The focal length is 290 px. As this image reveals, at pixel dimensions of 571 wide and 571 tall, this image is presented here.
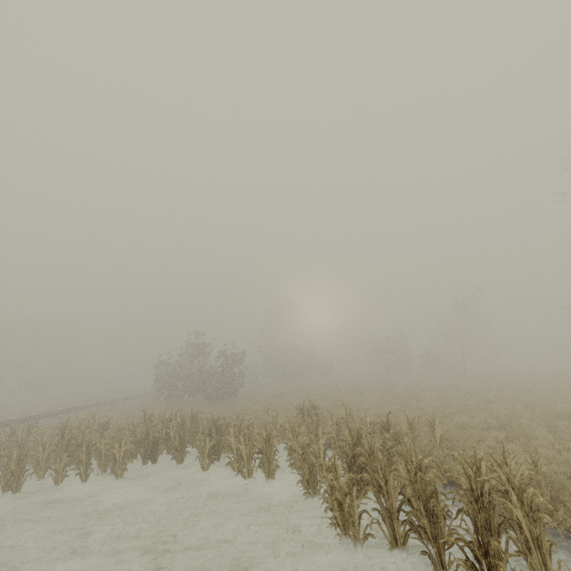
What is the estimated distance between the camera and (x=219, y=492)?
30.5 feet

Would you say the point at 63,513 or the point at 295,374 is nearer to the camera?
the point at 63,513

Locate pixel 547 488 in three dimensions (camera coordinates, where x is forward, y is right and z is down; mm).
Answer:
(6371, 5843, 4529)

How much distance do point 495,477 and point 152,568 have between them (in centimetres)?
732

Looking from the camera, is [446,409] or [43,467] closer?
[43,467]

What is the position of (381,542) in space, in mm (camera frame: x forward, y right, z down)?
(6215, 2088, 5603)

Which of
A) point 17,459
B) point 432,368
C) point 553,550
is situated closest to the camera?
point 553,550

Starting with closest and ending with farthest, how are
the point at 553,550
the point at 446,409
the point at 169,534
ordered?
the point at 553,550
the point at 169,534
the point at 446,409

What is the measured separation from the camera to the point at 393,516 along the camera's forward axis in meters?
5.66

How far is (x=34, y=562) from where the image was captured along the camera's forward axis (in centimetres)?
658

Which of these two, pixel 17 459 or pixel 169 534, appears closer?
pixel 169 534

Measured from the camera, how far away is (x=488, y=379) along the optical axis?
88.7ft

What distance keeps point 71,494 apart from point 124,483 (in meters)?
1.59

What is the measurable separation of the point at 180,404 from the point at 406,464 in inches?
1009

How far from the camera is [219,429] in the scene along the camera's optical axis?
40.7 feet

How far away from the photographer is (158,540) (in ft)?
23.4

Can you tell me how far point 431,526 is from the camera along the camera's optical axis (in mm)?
5047

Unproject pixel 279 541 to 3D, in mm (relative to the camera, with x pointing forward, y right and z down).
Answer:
(6770, -138, 6061)

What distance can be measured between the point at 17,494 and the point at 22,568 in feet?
15.6
